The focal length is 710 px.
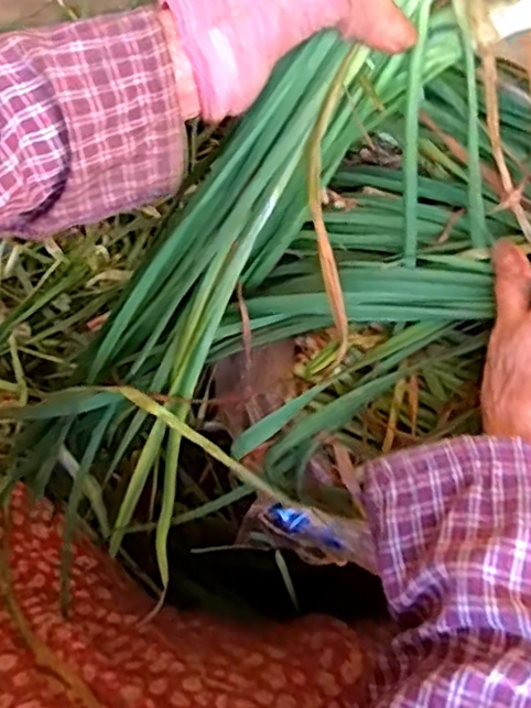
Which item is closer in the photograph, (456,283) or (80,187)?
(80,187)

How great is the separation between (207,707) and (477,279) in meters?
0.270

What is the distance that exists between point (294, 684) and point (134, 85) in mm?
322

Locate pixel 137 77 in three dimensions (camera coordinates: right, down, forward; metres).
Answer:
(-0.062, -0.133, 0.330)

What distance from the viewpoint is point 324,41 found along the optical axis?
0.338 m

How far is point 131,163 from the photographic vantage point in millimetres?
364

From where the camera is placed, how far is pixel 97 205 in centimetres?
38.6

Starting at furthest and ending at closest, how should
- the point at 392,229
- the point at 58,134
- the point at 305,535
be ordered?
the point at 392,229 > the point at 305,535 > the point at 58,134

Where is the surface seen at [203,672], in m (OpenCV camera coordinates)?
(-0.034, 0.173, 0.410)

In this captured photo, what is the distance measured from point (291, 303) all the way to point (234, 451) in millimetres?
89

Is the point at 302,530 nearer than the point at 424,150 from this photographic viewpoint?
Yes

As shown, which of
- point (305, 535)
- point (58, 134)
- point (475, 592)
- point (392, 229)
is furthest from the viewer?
point (392, 229)

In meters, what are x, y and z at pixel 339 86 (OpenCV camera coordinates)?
(0.038, -0.135, 0.345)

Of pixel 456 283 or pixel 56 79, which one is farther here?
pixel 456 283

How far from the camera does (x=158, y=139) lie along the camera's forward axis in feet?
1.161

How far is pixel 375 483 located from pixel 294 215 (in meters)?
0.150

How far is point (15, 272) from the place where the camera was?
75.8 cm

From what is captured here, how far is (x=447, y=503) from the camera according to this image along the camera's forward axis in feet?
1.111

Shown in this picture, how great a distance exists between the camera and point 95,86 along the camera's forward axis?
32.4 cm

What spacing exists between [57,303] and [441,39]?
0.493 m

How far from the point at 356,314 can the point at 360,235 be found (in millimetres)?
55

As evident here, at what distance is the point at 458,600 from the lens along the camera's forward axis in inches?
11.86

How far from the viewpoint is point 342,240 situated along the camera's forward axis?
0.425 m
